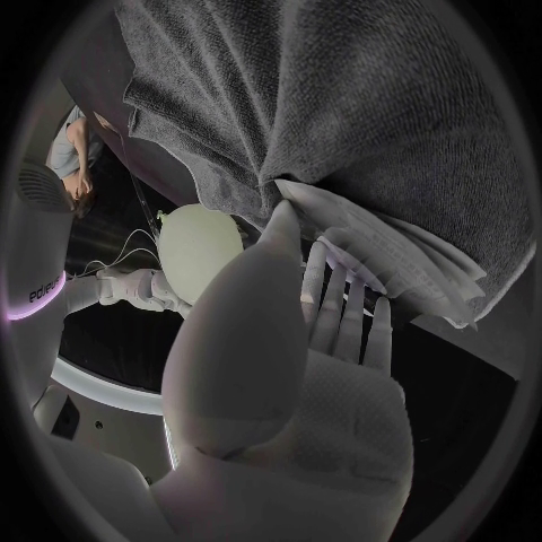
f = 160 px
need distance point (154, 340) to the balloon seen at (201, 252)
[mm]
1217 millimeters or so.

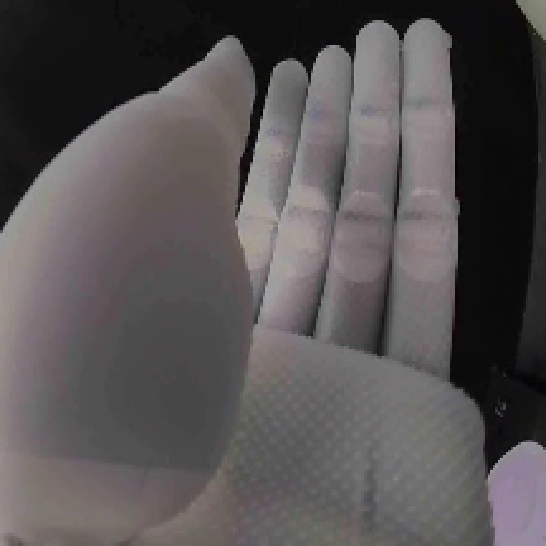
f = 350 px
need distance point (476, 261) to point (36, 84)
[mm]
960 millimeters or so.

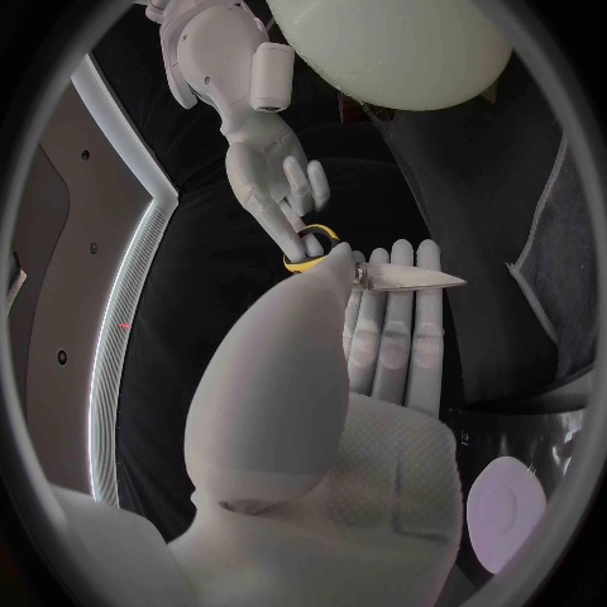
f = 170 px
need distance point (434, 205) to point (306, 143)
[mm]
916 millimeters or so.

